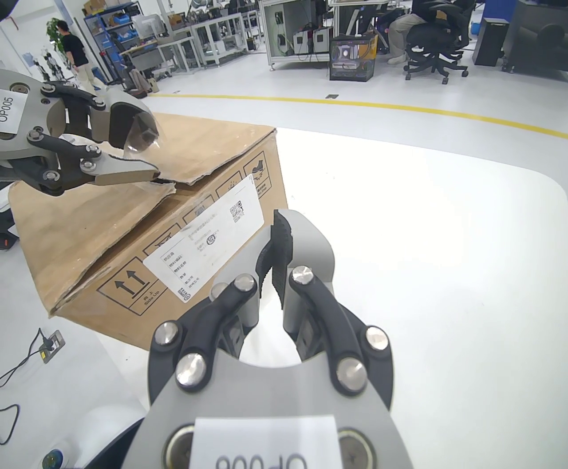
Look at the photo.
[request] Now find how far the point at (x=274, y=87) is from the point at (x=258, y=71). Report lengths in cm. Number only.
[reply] 99
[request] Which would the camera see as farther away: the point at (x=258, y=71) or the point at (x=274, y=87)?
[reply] point at (x=258, y=71)
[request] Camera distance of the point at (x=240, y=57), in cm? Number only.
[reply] 437
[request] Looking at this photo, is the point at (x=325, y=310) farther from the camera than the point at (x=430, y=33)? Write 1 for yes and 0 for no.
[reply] 0
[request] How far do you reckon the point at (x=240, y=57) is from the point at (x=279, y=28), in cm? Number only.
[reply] 175
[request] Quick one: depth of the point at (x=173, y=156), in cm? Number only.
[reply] 22
